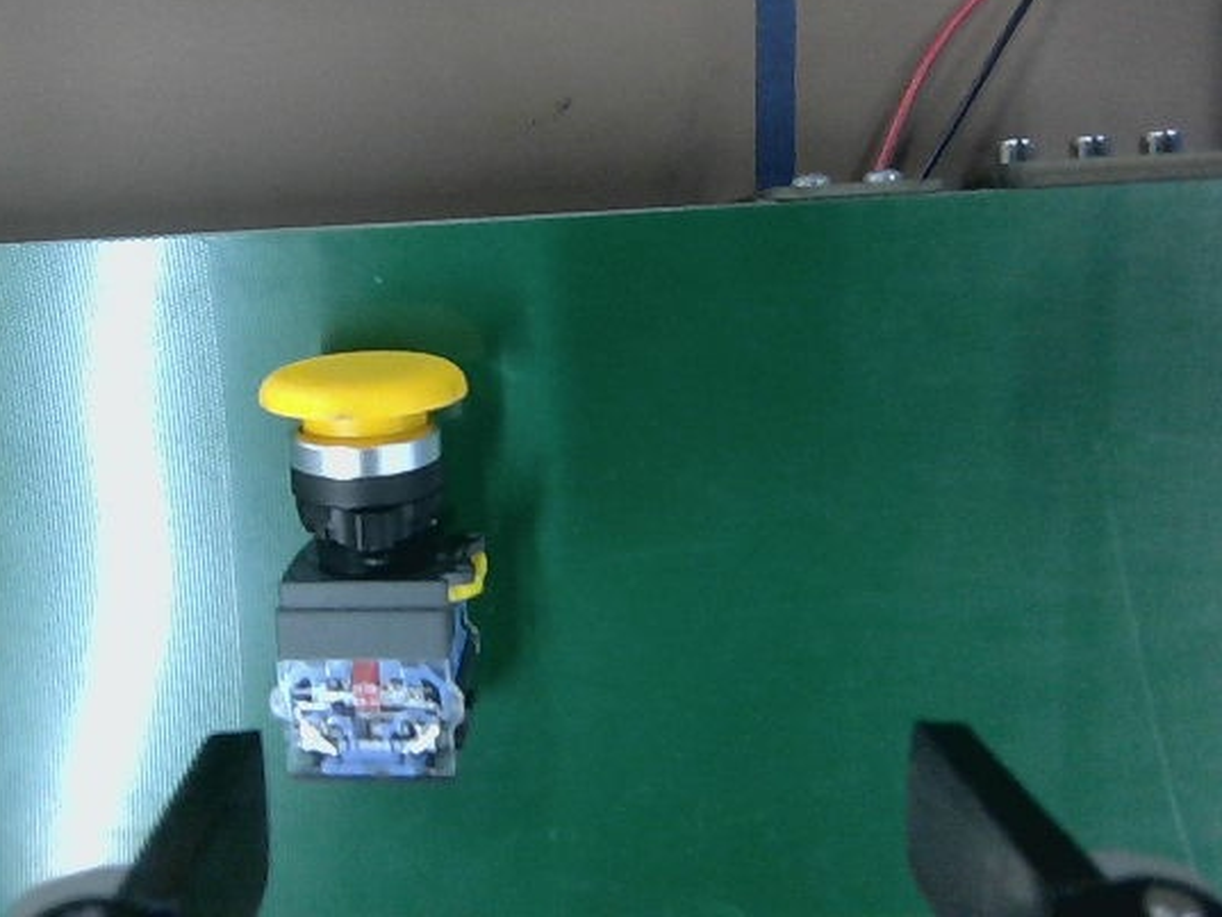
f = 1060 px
From where this photo was taken, how far away is the yellow button? 20.0 cm.
I'm curious how long the yellow button is. 4.0 cm.
